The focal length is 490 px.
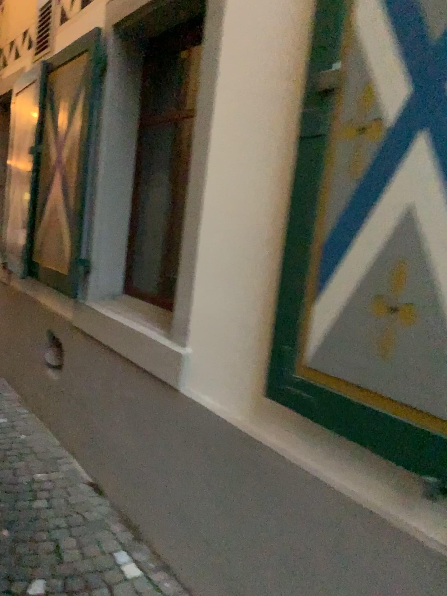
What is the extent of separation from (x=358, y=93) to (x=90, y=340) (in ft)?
6.88

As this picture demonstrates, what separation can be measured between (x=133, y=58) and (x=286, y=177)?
163 centimetres

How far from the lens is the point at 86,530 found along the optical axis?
218 centimetres

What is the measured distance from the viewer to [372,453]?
1.25m

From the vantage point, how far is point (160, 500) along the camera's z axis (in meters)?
2.10

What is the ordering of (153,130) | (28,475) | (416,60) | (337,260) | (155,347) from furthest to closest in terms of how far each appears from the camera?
(153,130) > (28,475) > (155,347) > (337,260) > (416,60)

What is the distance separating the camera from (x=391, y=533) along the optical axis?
1207 millimetres

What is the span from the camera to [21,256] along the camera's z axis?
367cm

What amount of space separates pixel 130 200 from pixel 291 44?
1.53 metres

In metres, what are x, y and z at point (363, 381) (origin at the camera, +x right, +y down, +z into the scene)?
(0.35, 0.22, 1.22)

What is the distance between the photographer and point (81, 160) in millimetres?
2951

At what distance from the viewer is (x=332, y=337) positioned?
130 centimetres

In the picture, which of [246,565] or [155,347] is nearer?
[246,565]

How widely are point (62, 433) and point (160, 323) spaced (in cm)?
121

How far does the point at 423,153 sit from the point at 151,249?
81.9 inches

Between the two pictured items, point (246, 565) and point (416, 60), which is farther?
point (246, 565)

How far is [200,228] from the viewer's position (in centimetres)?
197

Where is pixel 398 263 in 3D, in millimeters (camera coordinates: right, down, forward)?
(406, -66, 1145)

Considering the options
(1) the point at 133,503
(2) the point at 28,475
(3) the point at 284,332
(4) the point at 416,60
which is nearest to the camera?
(4) the point at 416,60

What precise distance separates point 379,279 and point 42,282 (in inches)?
110

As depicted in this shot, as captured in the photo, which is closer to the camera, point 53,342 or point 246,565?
point 246,565

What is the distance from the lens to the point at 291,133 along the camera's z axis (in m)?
1.57

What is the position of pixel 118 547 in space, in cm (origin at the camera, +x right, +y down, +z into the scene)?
(-44, 109, 210)
